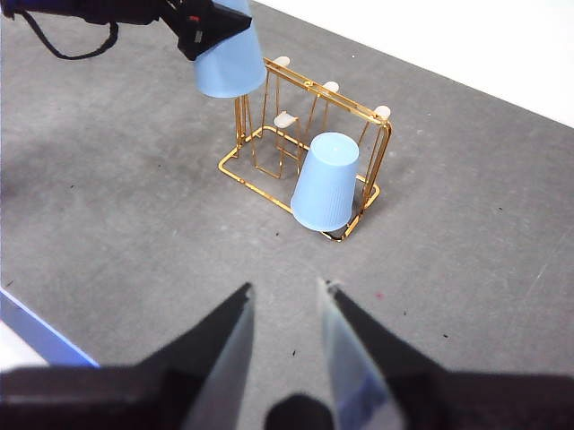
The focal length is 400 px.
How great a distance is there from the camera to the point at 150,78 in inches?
28.72

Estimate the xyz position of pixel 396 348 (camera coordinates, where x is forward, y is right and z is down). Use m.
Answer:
(0.089, 0.023, 0.030)

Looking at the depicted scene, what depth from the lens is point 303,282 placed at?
0.515 meters

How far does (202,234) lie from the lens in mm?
544

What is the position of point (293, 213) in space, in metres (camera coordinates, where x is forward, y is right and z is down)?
(0.522, -0.001, 0.000)

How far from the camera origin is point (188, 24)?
15.27 inches

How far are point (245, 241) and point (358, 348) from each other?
1.514ft

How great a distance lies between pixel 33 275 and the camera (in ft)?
1.596

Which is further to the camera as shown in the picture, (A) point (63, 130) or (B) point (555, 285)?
(A) point (63, 130)

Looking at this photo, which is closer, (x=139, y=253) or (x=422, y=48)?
(x=139, y=253)

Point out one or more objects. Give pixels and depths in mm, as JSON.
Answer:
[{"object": "rack", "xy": [314, 90], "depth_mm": 477}]

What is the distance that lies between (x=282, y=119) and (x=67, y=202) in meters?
0.317

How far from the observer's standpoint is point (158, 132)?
650mm

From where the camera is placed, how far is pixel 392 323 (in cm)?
49.2

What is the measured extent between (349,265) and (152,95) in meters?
0.451

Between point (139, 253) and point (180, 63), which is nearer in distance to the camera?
point (139, 253)

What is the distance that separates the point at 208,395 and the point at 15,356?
0.469 metres

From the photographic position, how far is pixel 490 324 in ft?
1.646
